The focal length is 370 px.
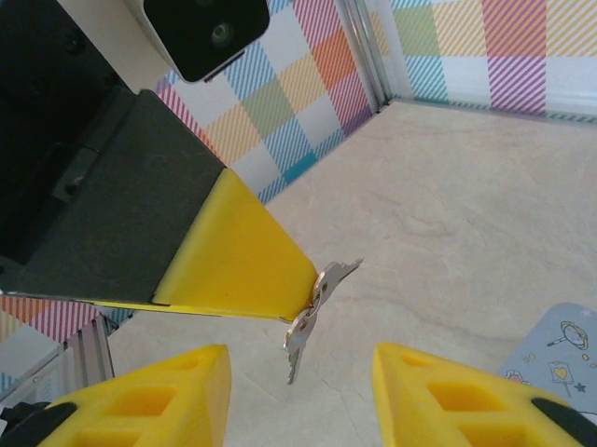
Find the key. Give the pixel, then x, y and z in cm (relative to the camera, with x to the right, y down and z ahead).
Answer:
(317,293), at (0.6, 1.9, 10.1)

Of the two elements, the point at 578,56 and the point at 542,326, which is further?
the point at 578,56

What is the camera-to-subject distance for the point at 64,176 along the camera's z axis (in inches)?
3.72

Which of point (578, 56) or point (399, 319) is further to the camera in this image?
point (578, 56)

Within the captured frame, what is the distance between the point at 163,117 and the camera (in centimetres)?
9.1

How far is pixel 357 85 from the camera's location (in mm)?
793

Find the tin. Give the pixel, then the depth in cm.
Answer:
[560, 349], 25.3 cm

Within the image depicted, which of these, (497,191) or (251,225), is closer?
(251,225)

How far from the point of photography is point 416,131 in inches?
25.41

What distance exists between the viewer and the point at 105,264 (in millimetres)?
82

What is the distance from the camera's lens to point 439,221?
18.92 inches

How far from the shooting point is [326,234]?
21.94 inches

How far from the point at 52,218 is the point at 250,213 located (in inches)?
1.92

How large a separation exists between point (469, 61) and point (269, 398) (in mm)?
594

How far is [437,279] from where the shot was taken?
0.421 m

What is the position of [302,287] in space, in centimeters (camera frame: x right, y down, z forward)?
(0.2, 1.7, 9.7)

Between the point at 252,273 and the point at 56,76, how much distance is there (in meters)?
0.068

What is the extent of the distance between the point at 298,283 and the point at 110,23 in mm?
102

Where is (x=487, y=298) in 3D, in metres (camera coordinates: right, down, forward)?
(0.201, 0.077, 0.380)
